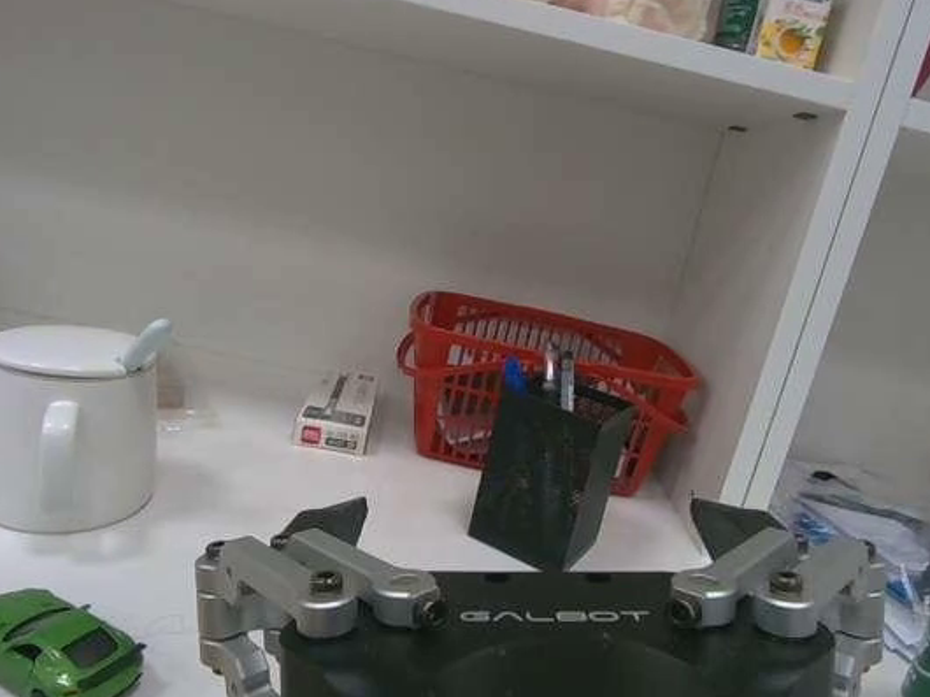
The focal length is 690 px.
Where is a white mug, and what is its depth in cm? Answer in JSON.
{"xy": [67, 436], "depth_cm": 32.5}
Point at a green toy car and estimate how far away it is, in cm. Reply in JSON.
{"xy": [35, 643], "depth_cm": 25.9}
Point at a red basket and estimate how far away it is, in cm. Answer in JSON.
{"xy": [448, 380], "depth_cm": 52.8}
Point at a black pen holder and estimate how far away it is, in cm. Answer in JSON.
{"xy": [553, 455], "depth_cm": 41.9}
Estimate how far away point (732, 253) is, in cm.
56.3
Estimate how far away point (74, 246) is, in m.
0.66
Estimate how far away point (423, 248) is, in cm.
66.3
